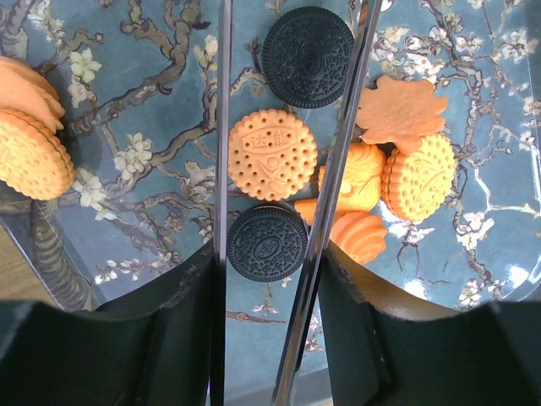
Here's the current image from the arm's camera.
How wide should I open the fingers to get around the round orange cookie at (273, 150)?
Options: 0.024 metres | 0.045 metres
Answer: 0.045 metres
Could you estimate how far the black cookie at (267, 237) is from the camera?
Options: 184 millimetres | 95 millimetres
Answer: 184 millimetres
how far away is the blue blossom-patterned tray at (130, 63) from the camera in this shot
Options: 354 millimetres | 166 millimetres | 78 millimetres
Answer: 166 millimetres
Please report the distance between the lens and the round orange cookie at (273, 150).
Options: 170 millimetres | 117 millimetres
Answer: 170 millimetres
